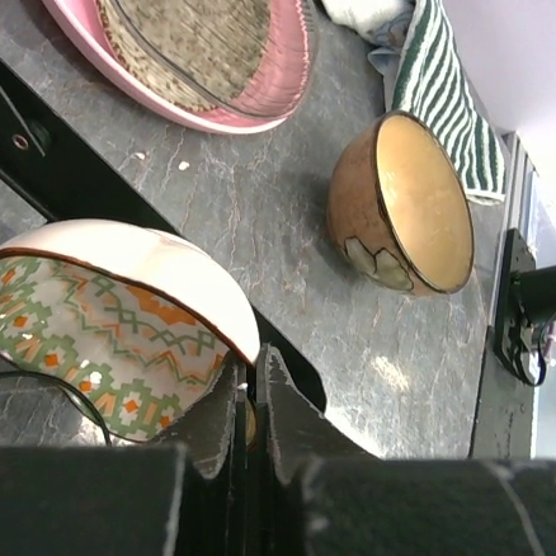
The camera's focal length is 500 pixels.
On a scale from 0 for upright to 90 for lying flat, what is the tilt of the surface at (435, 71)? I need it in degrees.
50°.

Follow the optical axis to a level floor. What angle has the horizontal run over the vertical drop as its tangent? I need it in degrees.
48°.

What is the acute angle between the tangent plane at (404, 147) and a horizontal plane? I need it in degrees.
47°.

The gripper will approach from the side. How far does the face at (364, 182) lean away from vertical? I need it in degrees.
6°.

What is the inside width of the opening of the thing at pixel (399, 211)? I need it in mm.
124 mm.

